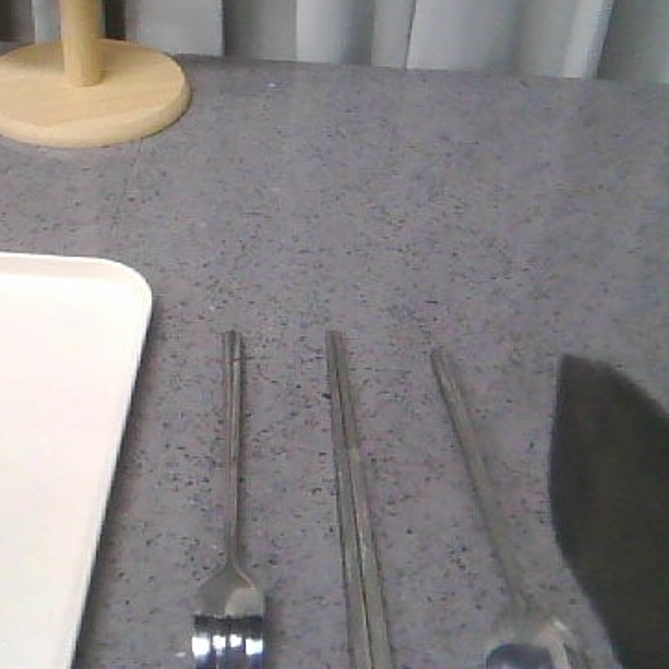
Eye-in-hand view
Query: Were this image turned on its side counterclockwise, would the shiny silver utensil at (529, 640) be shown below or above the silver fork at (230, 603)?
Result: Above
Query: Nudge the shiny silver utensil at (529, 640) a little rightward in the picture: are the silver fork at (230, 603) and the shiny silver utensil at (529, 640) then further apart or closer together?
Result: Further apart
